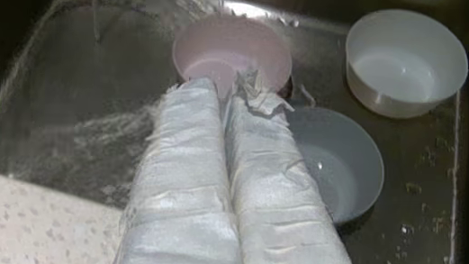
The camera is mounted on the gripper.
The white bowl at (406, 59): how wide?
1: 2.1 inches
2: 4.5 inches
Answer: 2: 4.5 inches
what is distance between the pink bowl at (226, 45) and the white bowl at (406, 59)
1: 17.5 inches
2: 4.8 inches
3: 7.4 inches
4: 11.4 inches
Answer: 3: 7.4 inches
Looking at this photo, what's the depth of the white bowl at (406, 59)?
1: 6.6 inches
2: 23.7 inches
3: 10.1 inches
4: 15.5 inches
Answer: 2: 23.7 inches
